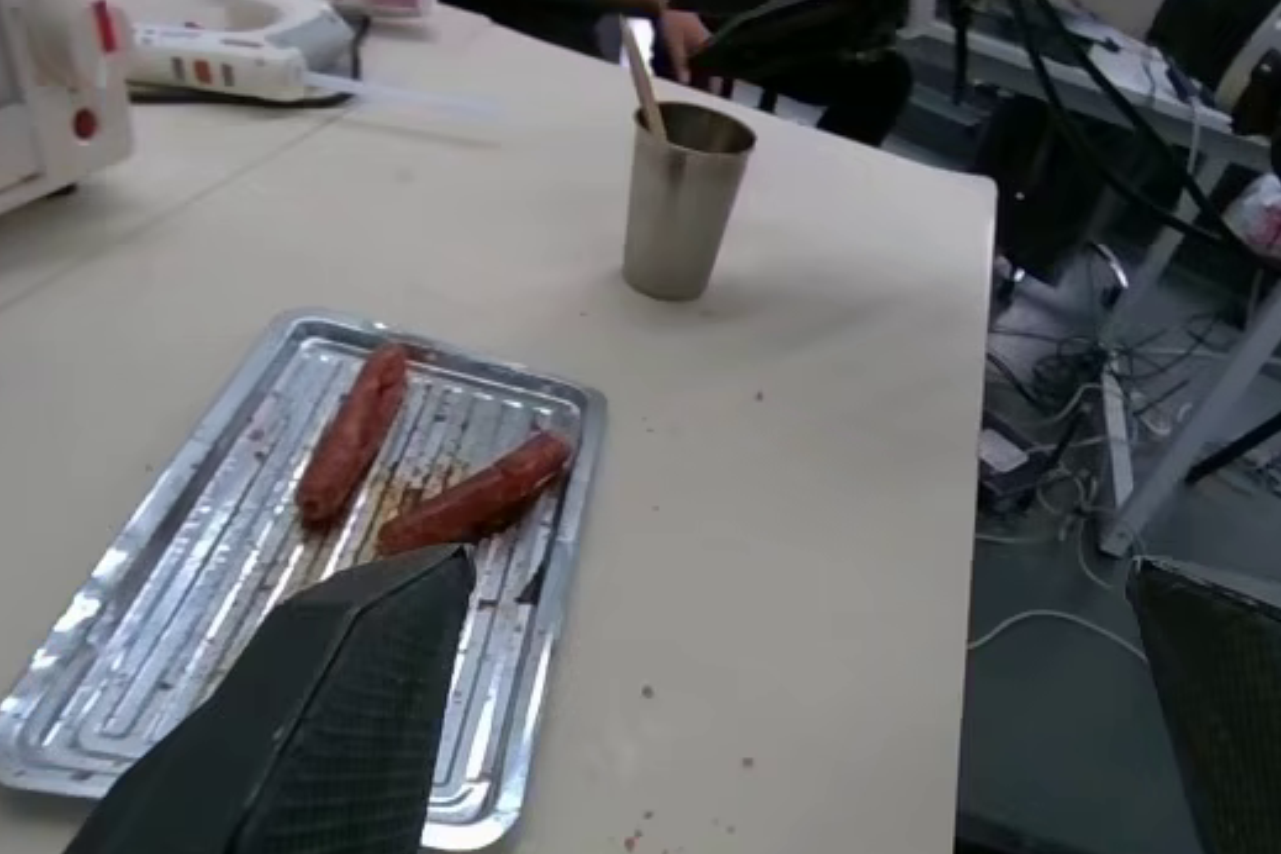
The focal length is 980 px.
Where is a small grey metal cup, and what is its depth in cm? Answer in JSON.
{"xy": [684, 181], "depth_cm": 46.3}
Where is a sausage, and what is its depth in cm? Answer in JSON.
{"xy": [356, 433], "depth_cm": 35.3}
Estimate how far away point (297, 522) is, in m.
0.33
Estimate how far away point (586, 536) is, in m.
0.37
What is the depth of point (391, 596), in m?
0.08
